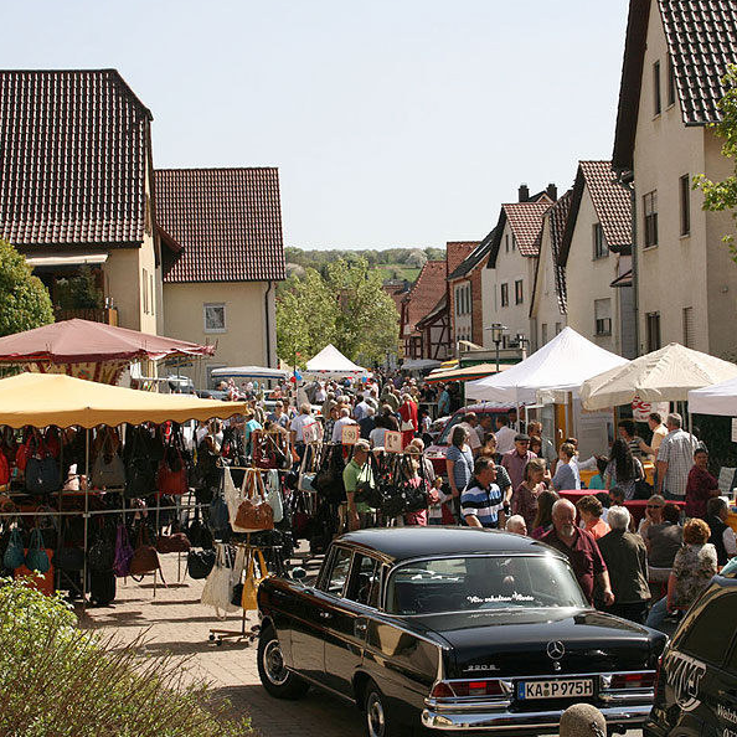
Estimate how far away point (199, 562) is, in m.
14.336
